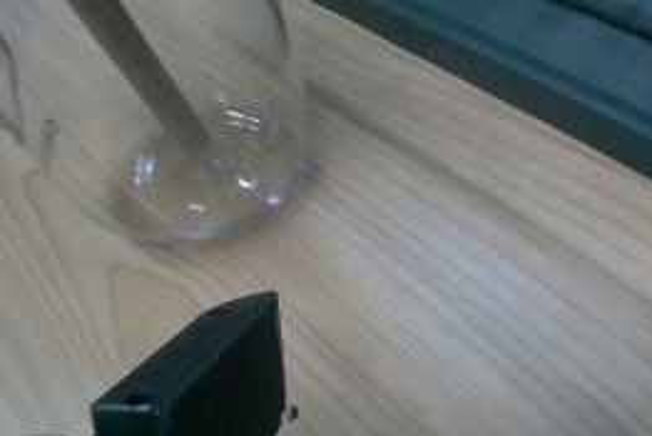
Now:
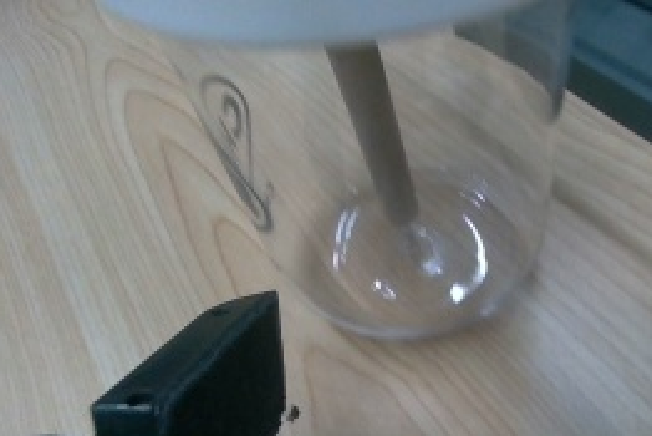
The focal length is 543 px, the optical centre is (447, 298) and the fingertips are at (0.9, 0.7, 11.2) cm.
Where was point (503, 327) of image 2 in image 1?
[286, 223]
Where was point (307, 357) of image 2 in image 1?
[111, 273]
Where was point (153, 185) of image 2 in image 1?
out of view
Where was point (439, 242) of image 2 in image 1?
[230, 165]
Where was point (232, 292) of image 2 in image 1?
[42, 231]
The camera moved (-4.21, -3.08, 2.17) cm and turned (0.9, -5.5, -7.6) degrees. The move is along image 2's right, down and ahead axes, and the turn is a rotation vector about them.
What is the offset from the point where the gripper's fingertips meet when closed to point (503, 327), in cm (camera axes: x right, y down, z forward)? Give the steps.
In image 1: (286, 223)
Lens distortion: small
Without the rotation = (286, 223) rotated by (-0.9, 5.5, 7.6) degrees = (352, 217)
Shift in x = 352 − 503 = -151 px
Pixels from centre = 352 − 447 = -95 px
Depth = (focal length × move right − pixels from centre × move ahead) ÷ shift = (543 × (-4.21) − (-95) × 2.17) ÷ (-151) = (-2286.03 − (-206.15)) ÷ (-151) = -2079.88 ÷ (-151) = 13.8 cm
Right of the camera = (x − centre x) × depth ÷ focal length = (503 − 447) × 13.8 ÷ 543 = 1.4 cm
Down from the camera = (y − centre y) × depth ÷ focal length = (327 − 298) × 13.8 ÷ 543 = 0.7 cm
Offset = (right, down, depth) − fingertips = (1.4, 0.7, 13.8) − (0.9, 0.7, 11.2) = (0.5, 0.0, 2.6) cm
If I closed now, would that point be between the fingertips? no
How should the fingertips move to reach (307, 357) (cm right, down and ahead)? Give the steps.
In image 1: (111, 273)
Lens distortion: small
Without the rotation = (111, 273) rotated by (-0.9, 5.5, 7.6) degrees = (185, 244)
Shift in x = 185 − 307 = -122 px
Pixels from centre = 185 − 447 = -262 px
Depth = (focal length × move right − pixels from centre × move ahead) ÷ shift = (543 × (-4.21) − (-262) × 2.17) ÷ (-122) = (-2286.03 − (-568.54)) ÷ (-122) = -1717.49 ÷ (-122) = 14.1 cm
Right of the camera = (x − centre x) × depth ÷ focal length = (307 − 447) × 14.1 ÷ 543 = -3.6 cm
Down from the camera = (y − centre y) × depth ÷ focal length = (357 − 298) × 14.1 ÷ 543 = 1.5 cm
Offset = (right, down, depth) − fingertips = (-3.6, 1.5, 14.1) − (0.9, 0.7, 11.2) = (-4.5, 0.8, 2.9) cm
If I closed now, would that point be between the fingertips? no
